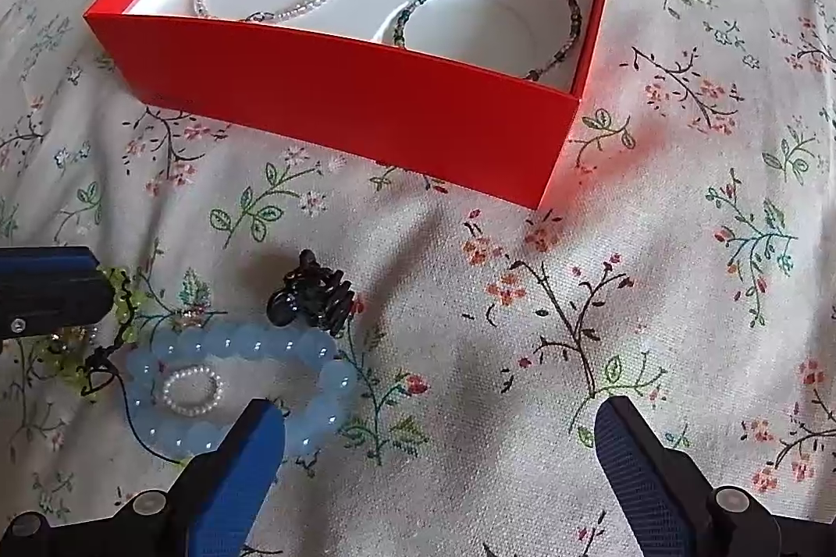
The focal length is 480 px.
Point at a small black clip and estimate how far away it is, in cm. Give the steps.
Pixel: (314, 293)
Edges: (283, 281), (344, 322)
Apparent size = sqrt((344 - 283)^2 + (322 - 281)^2) = 73 px
Physical size: about 2.2 cm
Distance = focal length * physical size / apparent size = 480 * 2.2 / 73 = 14.5 cm
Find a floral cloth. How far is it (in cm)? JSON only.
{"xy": [796, 230], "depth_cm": 14.9}
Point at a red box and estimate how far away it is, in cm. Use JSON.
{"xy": [384, 103], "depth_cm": 13.0}
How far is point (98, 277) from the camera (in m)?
0.12
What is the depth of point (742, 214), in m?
0.15
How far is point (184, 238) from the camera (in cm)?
15.3
